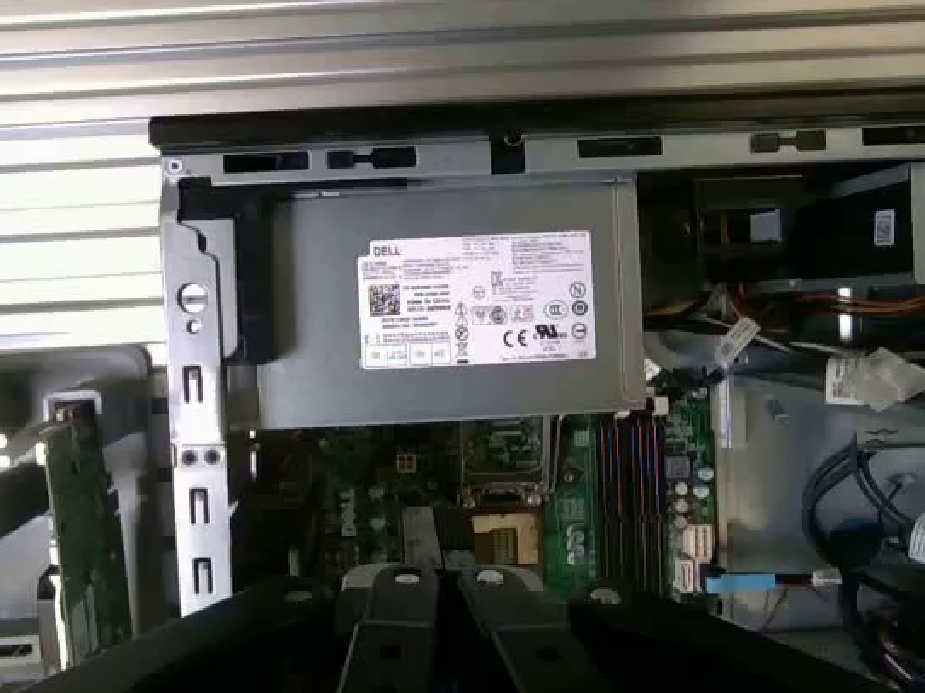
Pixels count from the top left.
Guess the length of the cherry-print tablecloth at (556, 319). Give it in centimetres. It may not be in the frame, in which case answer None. None
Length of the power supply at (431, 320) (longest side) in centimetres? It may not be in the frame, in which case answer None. 12.2 centimetres
